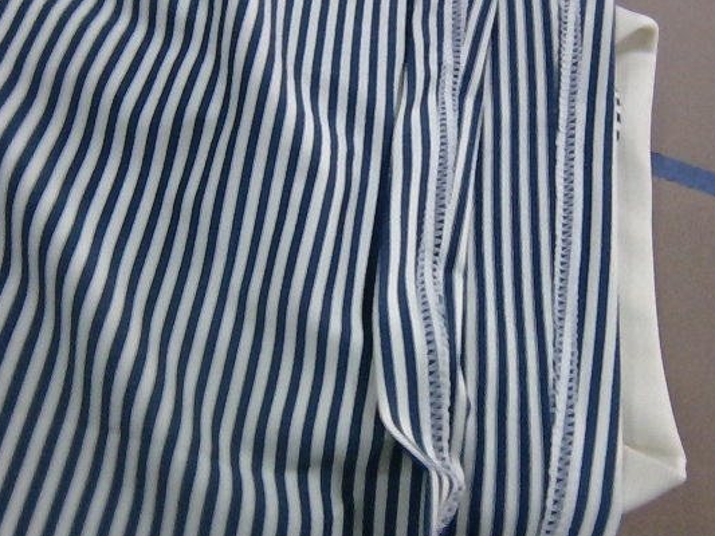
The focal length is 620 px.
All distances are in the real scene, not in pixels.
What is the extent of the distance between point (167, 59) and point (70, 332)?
0.089m

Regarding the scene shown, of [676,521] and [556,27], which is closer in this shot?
[676,521]

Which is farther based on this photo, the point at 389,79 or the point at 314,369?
the point at 389,79

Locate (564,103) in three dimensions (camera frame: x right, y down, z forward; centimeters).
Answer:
(7.0, -5.6, 20.8)

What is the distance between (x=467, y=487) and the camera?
16.7cm

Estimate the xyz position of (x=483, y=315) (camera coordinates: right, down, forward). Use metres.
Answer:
(0.037, 0.014, 0.183)

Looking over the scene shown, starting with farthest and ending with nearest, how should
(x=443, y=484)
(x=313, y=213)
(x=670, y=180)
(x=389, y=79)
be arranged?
1. (x=670, y=180)
2. (x=389, y=79)
3. (x=313, y=213)
4. (x=443, y=484)

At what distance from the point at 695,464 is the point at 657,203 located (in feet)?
0.299

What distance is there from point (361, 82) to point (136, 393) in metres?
0.118

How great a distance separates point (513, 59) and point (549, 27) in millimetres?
18

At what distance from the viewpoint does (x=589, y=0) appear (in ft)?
0.712

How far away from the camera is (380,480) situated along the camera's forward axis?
167 mm

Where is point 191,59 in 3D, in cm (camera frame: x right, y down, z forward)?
(-5.2, -6.6, 19.5)

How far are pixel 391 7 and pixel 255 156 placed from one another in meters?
0.077

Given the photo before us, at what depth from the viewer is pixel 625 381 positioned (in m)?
0.191

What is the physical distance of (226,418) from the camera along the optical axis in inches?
6.63

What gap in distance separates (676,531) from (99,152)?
209mm

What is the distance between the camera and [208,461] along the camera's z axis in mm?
164

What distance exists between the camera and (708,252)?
22.3cm

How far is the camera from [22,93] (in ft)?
0.599

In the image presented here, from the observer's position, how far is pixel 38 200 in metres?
0.172

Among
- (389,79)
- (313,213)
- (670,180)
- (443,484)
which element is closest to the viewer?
(443,484)

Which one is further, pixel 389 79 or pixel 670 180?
pixel 670 180
